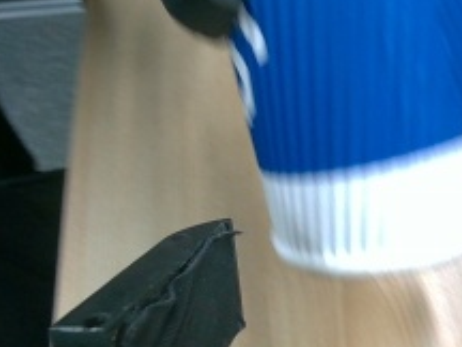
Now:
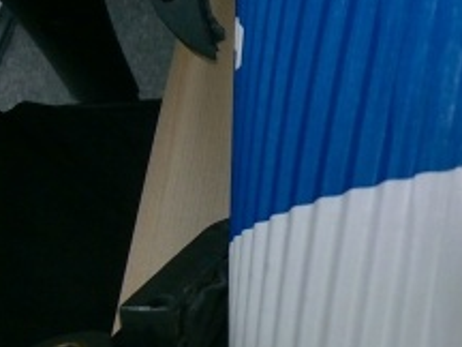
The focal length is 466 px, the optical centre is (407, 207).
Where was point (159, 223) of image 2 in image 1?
[81, 274]
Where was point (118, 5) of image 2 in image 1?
out of view
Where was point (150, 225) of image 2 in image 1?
[73, 278]
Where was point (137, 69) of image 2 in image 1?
[29, 145]
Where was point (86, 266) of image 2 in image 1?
[10, 330]
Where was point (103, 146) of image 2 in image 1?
[9, 219]
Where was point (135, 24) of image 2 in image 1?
[20, 100]
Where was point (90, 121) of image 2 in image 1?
out of view
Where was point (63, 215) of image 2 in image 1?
out of view
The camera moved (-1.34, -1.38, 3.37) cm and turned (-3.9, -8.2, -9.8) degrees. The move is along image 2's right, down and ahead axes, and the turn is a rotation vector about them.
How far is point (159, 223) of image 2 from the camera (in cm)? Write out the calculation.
Match in image 1: (81, 274)
Lens distortion: small
Without the rotation = (81, 274) rotated by (3.9, 8.2, 9.8) degrees = (169, 192)
Parallax in y = 192 - 223 = -31 px
Pixels from centre = 192 - 207 = -15 px
Depth = (focal length × move down - pixels from centre × move ahead) / parallax = (466 × (-1.38) - (-15) × 3.37) / (-31) = (-643.08 - (-50.55)) / (-31) = -592.53 / (-31) = 19.1 cm
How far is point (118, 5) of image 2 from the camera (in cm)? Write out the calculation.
Match in image 1: out of view, so can't triangulate
Depth by eye ≈ 104.8 cm
